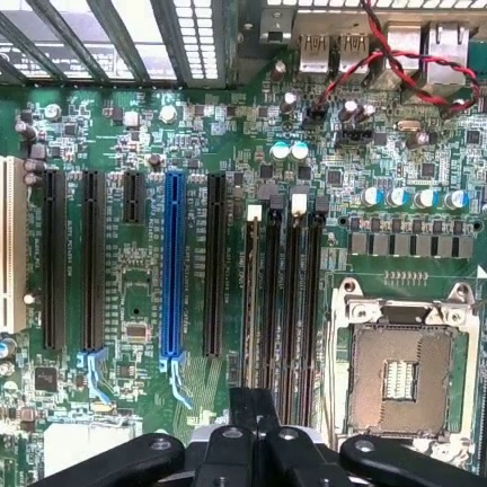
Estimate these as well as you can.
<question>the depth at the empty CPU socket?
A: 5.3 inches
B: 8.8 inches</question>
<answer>B</answer>
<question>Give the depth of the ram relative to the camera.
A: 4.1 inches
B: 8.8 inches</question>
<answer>B</answer>
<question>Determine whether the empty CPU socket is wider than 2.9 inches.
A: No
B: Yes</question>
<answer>A</answer>
